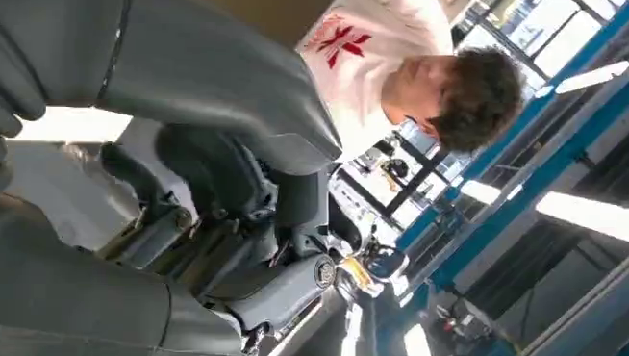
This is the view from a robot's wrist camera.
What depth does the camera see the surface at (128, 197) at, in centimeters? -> 208.8
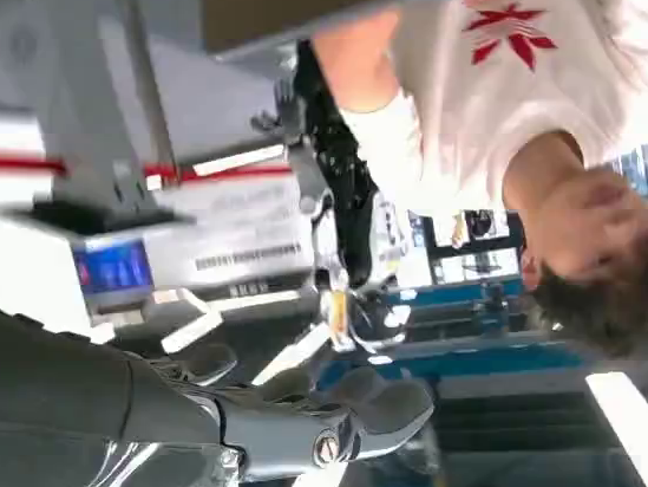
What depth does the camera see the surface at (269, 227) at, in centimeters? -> 737.6
